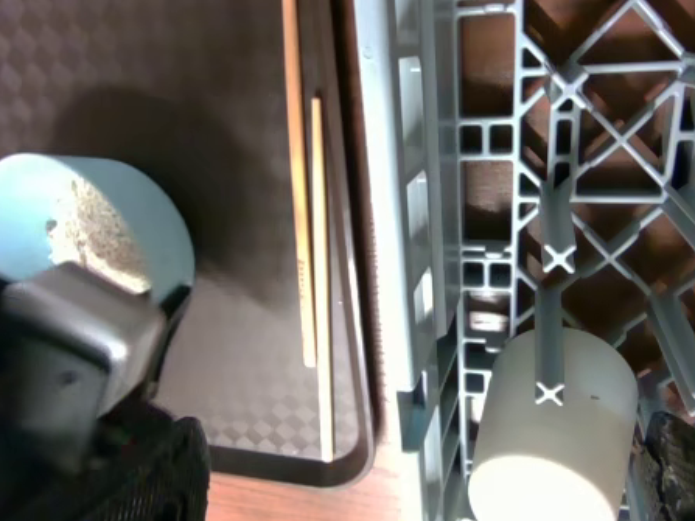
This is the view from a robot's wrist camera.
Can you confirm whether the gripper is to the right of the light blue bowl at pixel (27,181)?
Yes
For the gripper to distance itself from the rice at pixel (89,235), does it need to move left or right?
right
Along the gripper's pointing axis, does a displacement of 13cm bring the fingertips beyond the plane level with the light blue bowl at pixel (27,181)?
No
